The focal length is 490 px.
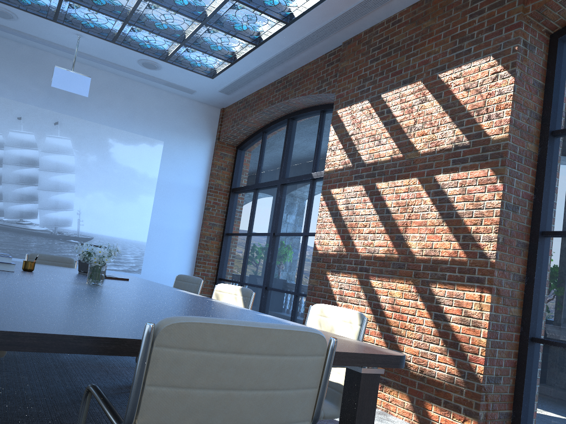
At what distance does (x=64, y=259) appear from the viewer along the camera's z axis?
5.65 meters

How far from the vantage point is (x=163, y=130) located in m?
8.62

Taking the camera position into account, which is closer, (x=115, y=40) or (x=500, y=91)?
(x=500, y=91)

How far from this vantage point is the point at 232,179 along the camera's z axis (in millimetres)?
9135

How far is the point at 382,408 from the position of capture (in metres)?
4.39

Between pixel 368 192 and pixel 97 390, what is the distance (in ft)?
13.2

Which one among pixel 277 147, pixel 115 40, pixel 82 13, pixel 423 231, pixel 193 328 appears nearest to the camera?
pixel 193 328

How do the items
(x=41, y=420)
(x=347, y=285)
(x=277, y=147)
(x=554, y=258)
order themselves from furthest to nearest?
(x=277, y=147), (x=347, y=285), (x=554, y=258), (x=41, y=420)

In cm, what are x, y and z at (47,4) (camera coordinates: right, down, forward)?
(-297, -287, 617)

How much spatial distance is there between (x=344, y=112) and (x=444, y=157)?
5.73 ft

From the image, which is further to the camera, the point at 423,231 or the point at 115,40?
the point at 115,40

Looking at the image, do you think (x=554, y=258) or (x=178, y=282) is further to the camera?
(x=178, y=282)

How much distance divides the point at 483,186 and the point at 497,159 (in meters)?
0.23

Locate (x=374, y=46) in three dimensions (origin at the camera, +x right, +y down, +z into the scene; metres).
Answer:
(1.02, -2.06, 5.44)

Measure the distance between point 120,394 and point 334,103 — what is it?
401 centimetres

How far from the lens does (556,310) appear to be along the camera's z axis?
3703 millimetres

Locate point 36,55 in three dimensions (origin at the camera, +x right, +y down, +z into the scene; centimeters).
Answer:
(-383, -273, 760)

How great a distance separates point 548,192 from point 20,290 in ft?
12.3

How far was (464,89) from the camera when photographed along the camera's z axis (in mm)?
4235

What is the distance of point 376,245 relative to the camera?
190 inches

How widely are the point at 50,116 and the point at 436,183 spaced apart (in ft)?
20.3

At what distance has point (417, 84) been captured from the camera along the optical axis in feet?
15.6

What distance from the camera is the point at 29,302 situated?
1.88 meters
